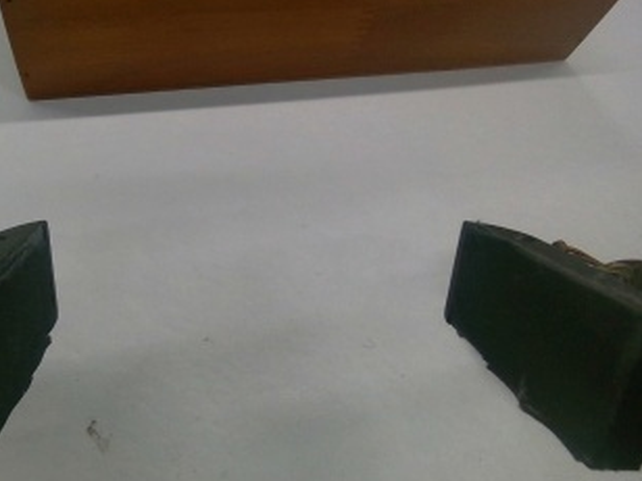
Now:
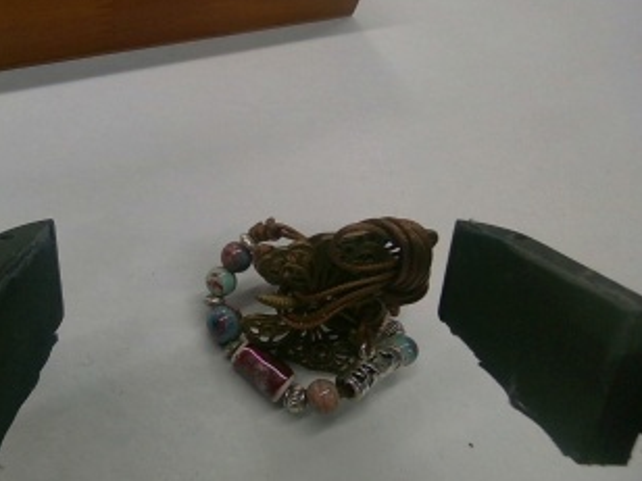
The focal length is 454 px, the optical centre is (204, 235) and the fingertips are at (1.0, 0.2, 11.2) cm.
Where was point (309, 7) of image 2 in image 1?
[529, 50]
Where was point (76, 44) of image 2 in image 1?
[324, 66]
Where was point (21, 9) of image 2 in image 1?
[296, 33]
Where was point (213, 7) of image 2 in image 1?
[447, 44]
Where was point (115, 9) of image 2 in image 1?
[367, 39]
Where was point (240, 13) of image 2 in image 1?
[467, 51]
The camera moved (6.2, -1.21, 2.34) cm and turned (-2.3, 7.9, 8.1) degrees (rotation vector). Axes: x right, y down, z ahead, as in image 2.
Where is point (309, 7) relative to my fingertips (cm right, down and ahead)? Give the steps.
Same point in image 1: (529, 50)
Lens distortion: small
With the camera's turn undone = (529, 50) rotated by (2.3, -7.9, -8.1) degrees = (420, 7)
Parallax in x = 420 - 309 = 111 px
Pixels from centre = 420 - 204 = 216 px
Depth = (focal length * move right - pixels from centre * move ahead) / parallax = (454 * 6.2 - 216 * 2.34) / 111 = (2814.8 - 505.44) / 111 = 2309.36 / 111 = 20.8 cm
Right of the camera = (x - centre x) * depth / focal length = (309 - 204) * 20.8 / 454 = 4.8 cm
Down from the camera = (y - centre y) * depth / focal length = (7 - 235) * 20.8 / 454 = -10.4 cm
From the fingertips = (right, down, depth) - fingertips = (4.8, -10.4, 20.8) - (1.0, 0.2, 11.2) = (3.8, -10.6, 9.6) cm
Would the fingertips close on that exact spot? no
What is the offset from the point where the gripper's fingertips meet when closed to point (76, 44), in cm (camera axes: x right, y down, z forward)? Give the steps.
Same point in image 1: (324, 66)
Lens distortion: small
With the camera's turn undone = (324, 66) rotated by (2.3, -7.9, -8.1) degrees = (235, 38)
Parallax in x = 235 - 76 = 159 px
Pixels from centre = 235 - 204 = 31 px
Depth = (focal length * move right - pixels from centre * move ahead) / parallax = (454 * 6.2 - 31 * 2.34) / 159 = (2814.8 - 72.54) / 159 = 2742.26 / 159 = 17.2 cm
Right of the camera = (x - centre x) * depth / focal length = (76 - 204) * 17.2 / 454 = -4.8 cm
Down from the camera = (y - centre y) * depth / focal length = (44 - 235) * 17.2 / 454 = -7.2 cm
From the fingertips = (right, down, depth) - fingertips = (-4.8, -7.2, 17.2) - (1.0, 0.2, 11.2) = (-5.8, -7.4, 6.0) cm
Would the fingertips close on that exact spot? no
